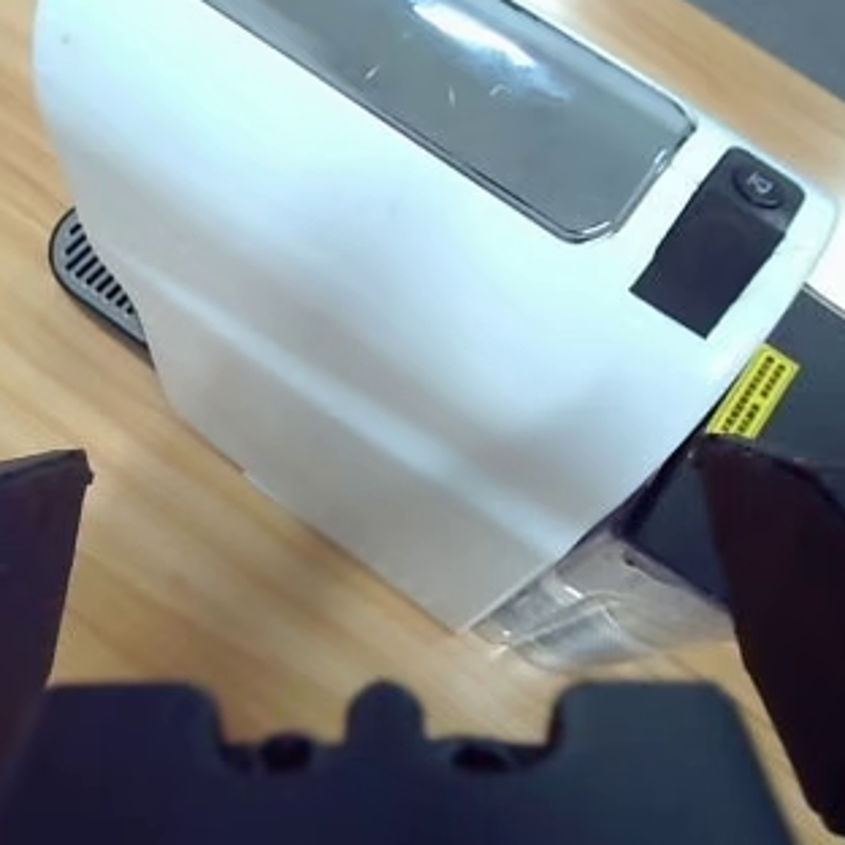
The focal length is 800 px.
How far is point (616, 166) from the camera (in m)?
0.178
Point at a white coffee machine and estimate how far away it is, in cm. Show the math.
Position in the image: (448, 269)
Edges: (39, 6), (680, 440)
Apparent size = √((680 - 39)² + (440 - 6)²) = 774 px
Actual size ≈ 18.7 cm
Depth = focal length · actual size / apparent size = 800 · 18.7 / 774 = 19.3 cm
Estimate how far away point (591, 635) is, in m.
0.294
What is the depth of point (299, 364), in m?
0.243
